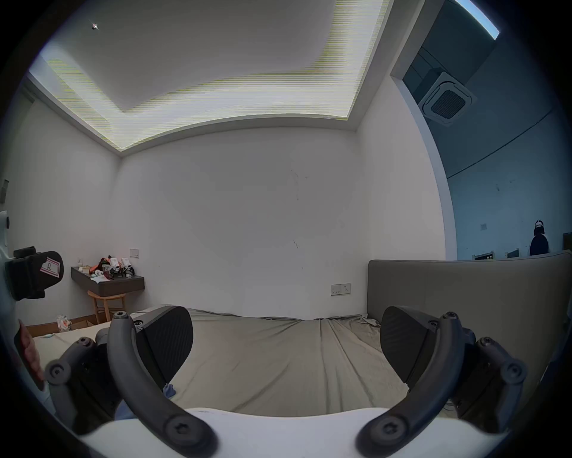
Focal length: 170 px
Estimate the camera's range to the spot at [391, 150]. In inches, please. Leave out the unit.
40.3

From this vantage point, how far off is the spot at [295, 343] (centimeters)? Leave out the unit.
91.2

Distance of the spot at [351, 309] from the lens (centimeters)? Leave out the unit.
135.7

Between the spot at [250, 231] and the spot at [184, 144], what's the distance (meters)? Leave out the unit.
1.361

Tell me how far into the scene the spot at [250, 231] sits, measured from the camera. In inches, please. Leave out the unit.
57.5

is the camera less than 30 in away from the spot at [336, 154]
No.

